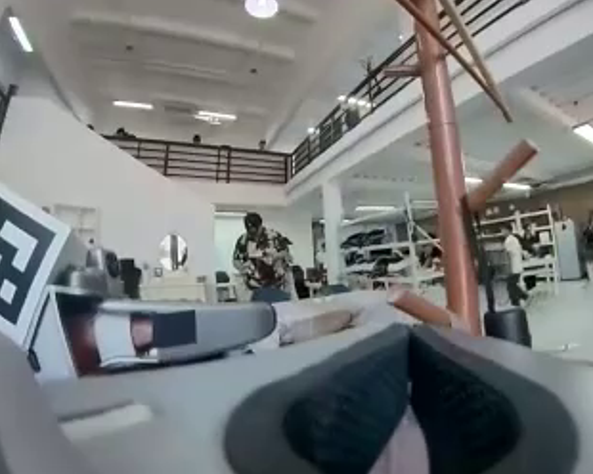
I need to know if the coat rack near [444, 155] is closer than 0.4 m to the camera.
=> yes
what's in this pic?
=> A wrist or gripper camera view of a bright, two-level indoor workspace, with dark gripper fingers up front, a brown pegged wooden stand on the right and a person in a patterned top further back.
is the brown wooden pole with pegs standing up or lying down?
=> It's standing upright, with a slight lean.
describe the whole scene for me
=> The gripper's dark fingers fill the bottom of the frame, with a black and white marker at the left edge and a brown wooden stand with pegs on the right. Behind them is a large white room with a person in a patterned top near the middle, another person off to the right, and shelving racks. An upper level with dark railings runs along the back and right side under ceiling lights.
